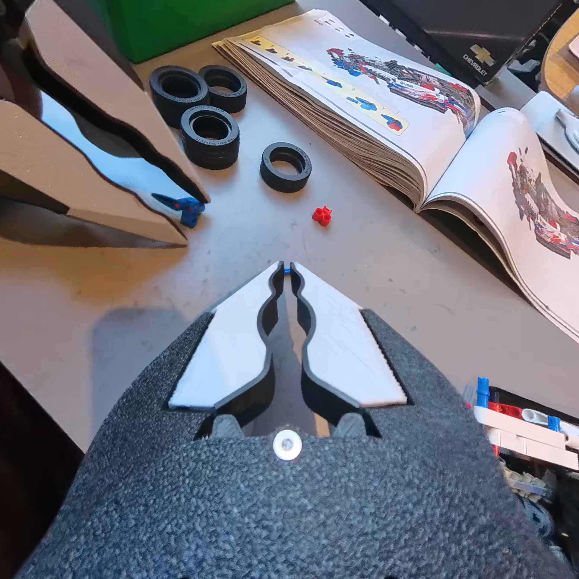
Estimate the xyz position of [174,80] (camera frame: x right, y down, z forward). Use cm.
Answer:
(-9.4, -16.9, 19.7)

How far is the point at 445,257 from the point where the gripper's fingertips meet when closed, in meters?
0.168

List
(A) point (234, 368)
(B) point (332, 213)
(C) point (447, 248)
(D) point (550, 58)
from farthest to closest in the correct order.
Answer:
(D) point (550, 58), (C) point (447, 248), (B) point (332, 213), (A) point (234, 368)

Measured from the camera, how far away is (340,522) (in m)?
0.041

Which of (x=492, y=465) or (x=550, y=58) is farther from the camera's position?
(x=550, y=58)

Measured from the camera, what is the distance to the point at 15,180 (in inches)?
3.72

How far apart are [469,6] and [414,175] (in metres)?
0.368

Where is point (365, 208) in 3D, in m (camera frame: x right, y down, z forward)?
(0.070, -0.076, 0.226)

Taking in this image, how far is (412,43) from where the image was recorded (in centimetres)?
38.7

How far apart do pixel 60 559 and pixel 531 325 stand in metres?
0.323

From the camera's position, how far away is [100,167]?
0.172m

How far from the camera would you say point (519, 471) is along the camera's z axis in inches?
5.68

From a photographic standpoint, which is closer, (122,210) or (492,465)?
(492,465)

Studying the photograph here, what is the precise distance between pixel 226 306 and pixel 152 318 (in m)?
0.076

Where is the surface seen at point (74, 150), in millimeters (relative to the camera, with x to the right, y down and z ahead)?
(-95, -61, 107)

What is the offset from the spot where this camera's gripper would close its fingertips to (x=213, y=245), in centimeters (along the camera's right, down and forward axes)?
(-5.4, -1.7, 2.2)

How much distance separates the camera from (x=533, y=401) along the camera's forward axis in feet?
0.603

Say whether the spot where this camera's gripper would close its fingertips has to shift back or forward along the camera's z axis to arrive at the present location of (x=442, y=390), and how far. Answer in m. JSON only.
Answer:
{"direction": "back", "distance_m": 0.085}

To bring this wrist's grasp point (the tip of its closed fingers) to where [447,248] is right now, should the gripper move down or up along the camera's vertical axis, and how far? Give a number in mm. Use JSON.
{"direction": "up", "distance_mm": 26}

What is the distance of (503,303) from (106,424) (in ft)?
0.979

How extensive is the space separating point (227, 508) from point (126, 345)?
12.7cm

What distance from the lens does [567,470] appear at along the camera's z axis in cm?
12.5

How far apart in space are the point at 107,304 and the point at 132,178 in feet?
0.310

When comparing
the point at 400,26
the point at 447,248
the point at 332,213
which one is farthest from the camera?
the point at 400,26

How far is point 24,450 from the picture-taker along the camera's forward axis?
162 millimetres

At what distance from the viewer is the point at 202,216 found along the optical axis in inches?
7.09

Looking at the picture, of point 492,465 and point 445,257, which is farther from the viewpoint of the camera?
point 445,257
